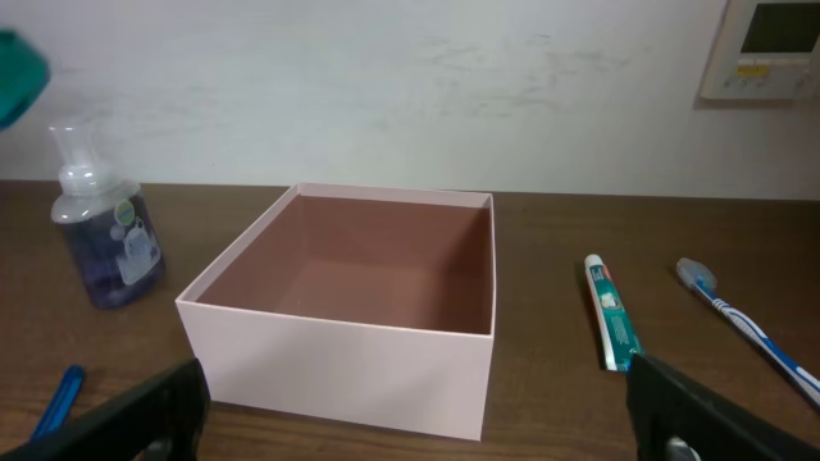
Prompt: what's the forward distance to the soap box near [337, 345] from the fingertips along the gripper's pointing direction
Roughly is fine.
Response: Close to 12 centimetres.

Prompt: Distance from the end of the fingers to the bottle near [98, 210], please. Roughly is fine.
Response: The fingertips are 38 centimetres from the bottle near [98, 210].

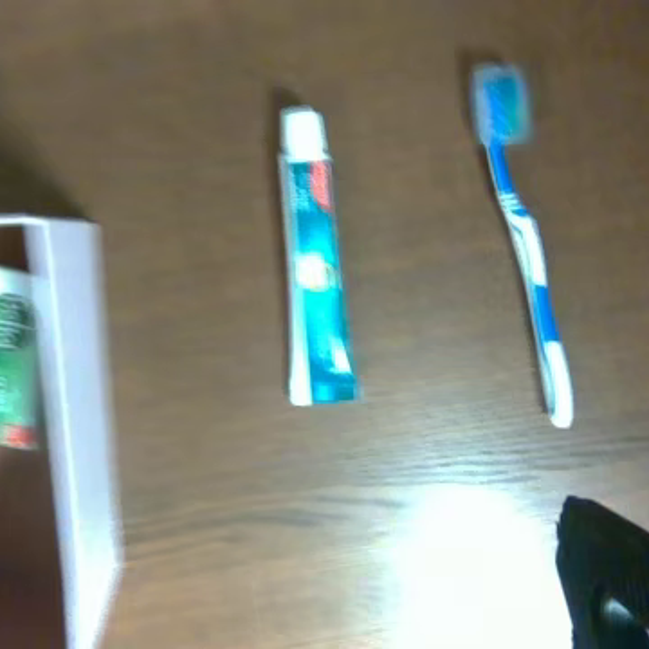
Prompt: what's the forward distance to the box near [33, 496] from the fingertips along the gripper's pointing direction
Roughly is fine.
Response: Close to 18 centimetres.

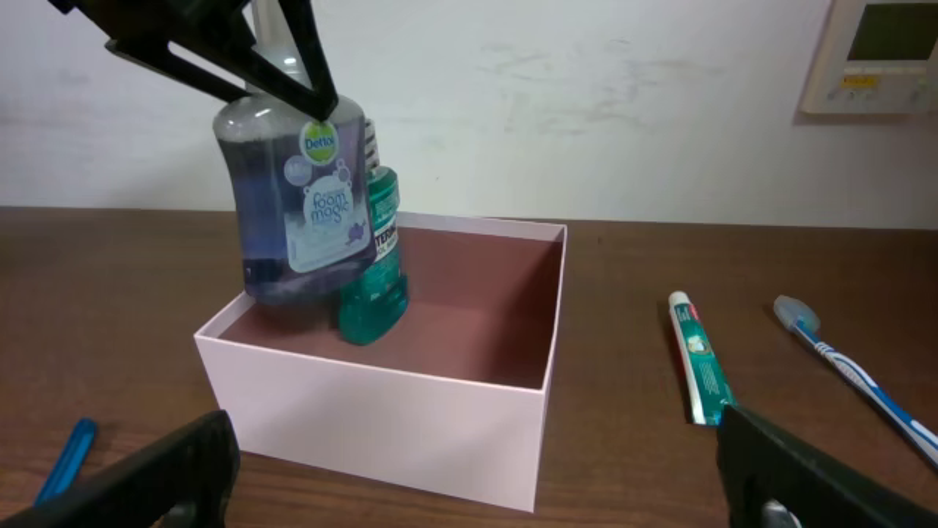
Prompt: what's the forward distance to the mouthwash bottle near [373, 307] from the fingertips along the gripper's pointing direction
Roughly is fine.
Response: Close to 26 centimetres.

